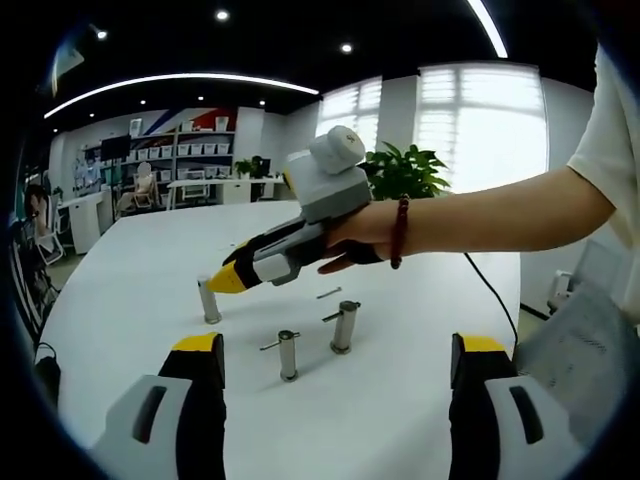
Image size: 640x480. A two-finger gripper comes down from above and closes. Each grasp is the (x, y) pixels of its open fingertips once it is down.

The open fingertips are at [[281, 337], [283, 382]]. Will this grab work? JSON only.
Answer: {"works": true}

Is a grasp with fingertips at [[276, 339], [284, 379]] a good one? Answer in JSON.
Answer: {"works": true}

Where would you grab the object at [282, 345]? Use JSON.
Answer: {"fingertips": [[266, 340], [309, 376]]}

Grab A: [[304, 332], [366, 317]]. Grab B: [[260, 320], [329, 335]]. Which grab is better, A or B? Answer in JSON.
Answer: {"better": "A", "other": "finger_hits_object"}

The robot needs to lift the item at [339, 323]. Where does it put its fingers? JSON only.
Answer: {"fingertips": [[309, 317], [369, 332]]}

